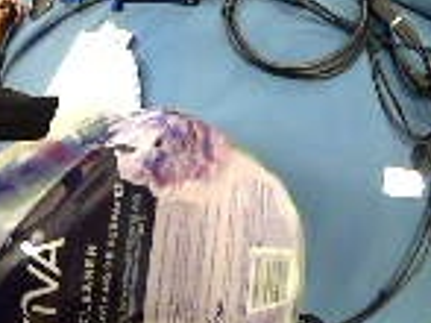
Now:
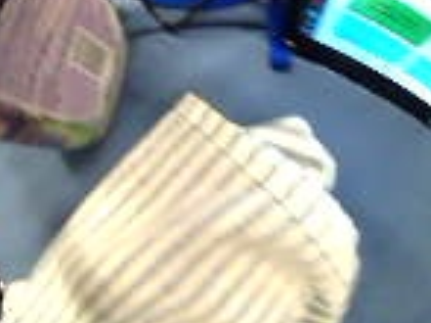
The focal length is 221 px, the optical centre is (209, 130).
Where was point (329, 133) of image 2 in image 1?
[132, 25]
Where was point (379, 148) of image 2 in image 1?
[155, 22]
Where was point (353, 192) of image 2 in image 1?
[142, 43]
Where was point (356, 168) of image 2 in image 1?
[143, 34]
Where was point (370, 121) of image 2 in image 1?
[152, 13]
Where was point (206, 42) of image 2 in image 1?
[91, 10]
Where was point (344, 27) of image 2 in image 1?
out of view
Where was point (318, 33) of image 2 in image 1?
out of view
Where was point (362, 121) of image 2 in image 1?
[147, 15]
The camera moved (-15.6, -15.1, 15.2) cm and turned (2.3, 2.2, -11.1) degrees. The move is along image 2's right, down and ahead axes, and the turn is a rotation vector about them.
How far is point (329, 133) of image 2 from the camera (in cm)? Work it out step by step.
Same point in image 1: (132, 25)
Lens distortion: too large to triangulate
Depth by eye ≈ 12.1 cm
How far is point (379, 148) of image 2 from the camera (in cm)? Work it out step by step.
Same point in image 1: (155, 22)
Lens distortion: too large to triangulate
Depth by eye ≈ 11.4 cm
